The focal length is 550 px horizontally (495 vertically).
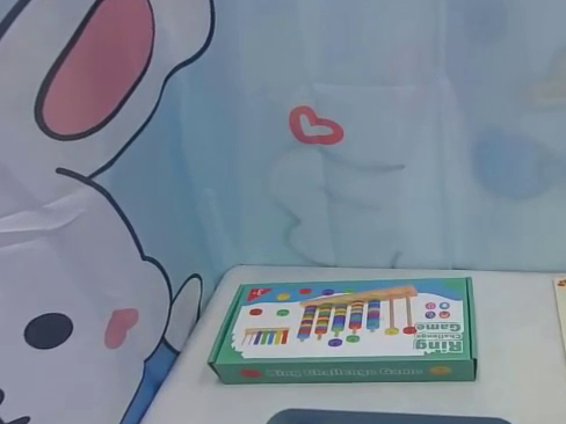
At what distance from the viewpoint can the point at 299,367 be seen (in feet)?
2.167

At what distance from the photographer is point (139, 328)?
0.670 m

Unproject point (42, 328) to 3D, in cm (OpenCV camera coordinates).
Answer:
(-21.5, 12.1, 56.5)

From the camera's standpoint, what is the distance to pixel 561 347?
0.606 meters

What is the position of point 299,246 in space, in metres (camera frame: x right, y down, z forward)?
(0.026, 0.058, 0.845)

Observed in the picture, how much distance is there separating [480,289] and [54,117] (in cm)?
54.8

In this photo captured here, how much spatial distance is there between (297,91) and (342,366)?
0.360m

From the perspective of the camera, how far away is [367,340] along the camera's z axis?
0.648m

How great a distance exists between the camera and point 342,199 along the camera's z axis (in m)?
0.754

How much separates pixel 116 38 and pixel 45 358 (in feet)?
1.118

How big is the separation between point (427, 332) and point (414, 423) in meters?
0.116

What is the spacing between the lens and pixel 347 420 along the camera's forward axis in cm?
60.4

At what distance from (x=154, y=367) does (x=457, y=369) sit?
368 millimetres

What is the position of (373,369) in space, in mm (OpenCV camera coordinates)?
(105, 206, 637)

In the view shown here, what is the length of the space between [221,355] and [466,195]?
37.3cm

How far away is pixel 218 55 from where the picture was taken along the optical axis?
0.651 m

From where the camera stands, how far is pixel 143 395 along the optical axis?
69.7 centimetres

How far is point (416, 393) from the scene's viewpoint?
24.64 inches
